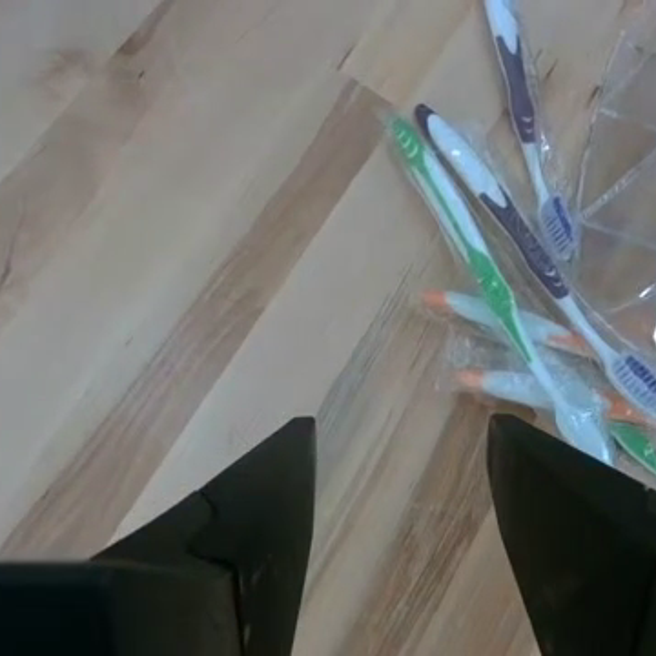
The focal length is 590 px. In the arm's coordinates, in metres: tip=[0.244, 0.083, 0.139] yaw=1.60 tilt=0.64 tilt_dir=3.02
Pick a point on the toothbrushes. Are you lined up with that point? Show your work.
Toothbrushes: pixel (500, 294)
Going straight down, the gripper lands at: (341, 475)
Offset right in the picture ~ 0.068 m
Offset up in the picture ~ 0.077 m
Picture right, in the arm's axes = (cos(yaw), sin(yaw)) = (cos(1.60), sin(1.60)) = (-0.029, 1.000)
Picture up, in the arm's axes = (-sin(yaw), cos(yaw)) = (-1.000, -0.029)
Move = offset right * picture right + offset up * picture up = 0.068 * (-0.029, 1.000) + 0.077 * (-1.000, -0.029) = (-0.079, 0.066) m
Target = tip + move = (0.244, 0.083) + (-0.079, 0.066) = (0.165, 0.149) m
Length of the move = sqrt((-0.079)**2 + 0.066**2) = 0.103 m
Lined up (within 0.02 m)? 0.103 >= 0.02, so no
